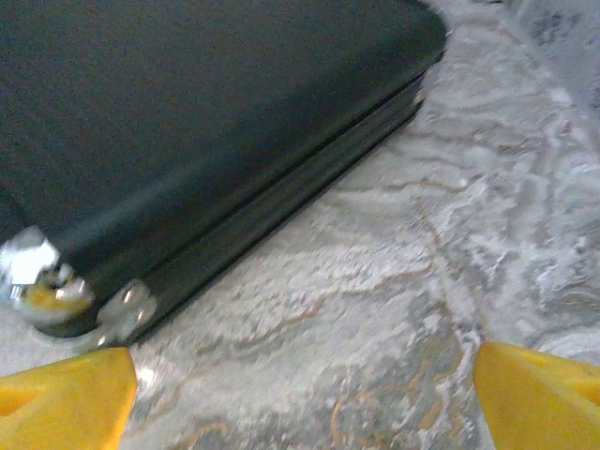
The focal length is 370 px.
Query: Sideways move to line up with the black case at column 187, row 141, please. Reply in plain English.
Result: The side-to-side move that centers the gripper on the black case at column 187, row 141 is 3.4 centimeters to the left.
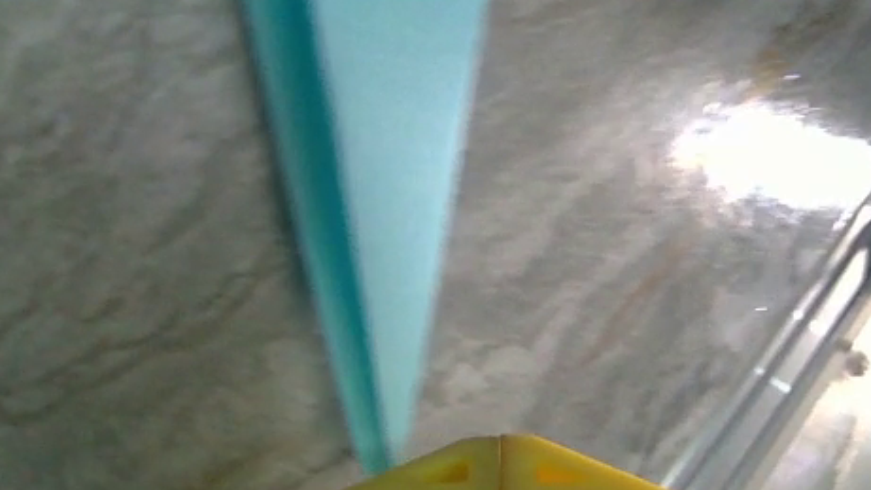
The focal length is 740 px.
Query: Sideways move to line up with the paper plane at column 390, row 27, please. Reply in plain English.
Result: The side-to-side move that centers the gripper on the paper plane at column 390, row 27 is 1.2 centimeters to the left.
